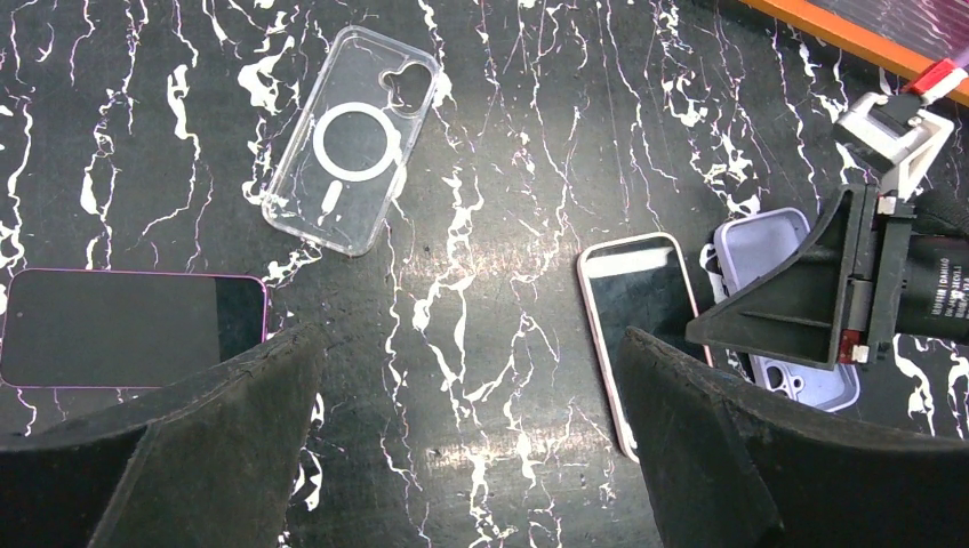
With respect to the phone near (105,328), does a leftward slide of the gripper in the camera image move it toward it or away from it?
Answer: toward it
If grasping right here misses the phone, should the retry be further to the left or right in the camera view?
Answer: left
